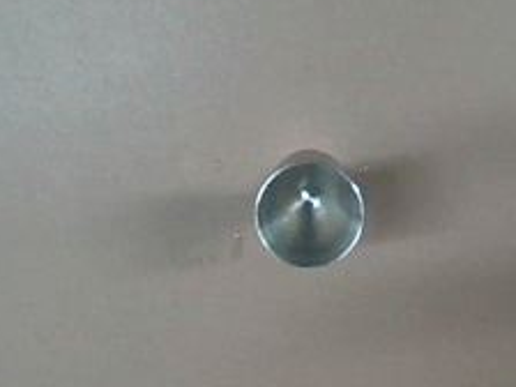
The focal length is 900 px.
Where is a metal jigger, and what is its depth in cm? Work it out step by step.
Position in the image: (312, 203)
Opposite edges: (310, 153), (310, 266)
Span in pixels = 266 - 153 = 113 px
Real span: about 5.1 cm
Distance = focal length * real span / span in pixels = 900 * 5.1 / 113 = 40.6 cm
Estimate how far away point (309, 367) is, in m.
0.525
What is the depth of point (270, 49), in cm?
49.5
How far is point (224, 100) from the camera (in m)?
0.498
